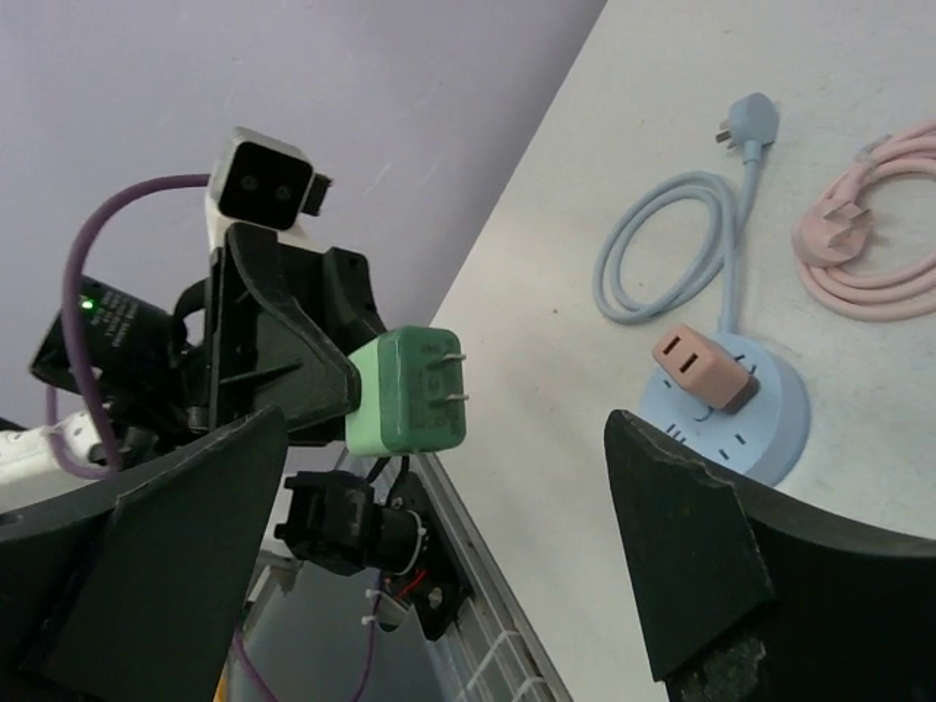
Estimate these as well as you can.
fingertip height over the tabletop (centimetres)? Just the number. 24.6
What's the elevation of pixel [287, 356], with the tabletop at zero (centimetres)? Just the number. 26.7
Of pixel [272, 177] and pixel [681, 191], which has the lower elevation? pixel [681, 191]
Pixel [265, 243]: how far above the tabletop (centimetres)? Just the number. 28.7
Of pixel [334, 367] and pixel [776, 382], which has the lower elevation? pixel [776, 382]
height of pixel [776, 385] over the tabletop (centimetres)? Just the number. 2.9
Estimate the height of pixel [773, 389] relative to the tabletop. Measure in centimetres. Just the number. 2.9
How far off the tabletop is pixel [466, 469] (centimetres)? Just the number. 0.0
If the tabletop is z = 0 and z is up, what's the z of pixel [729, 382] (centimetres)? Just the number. 5.3
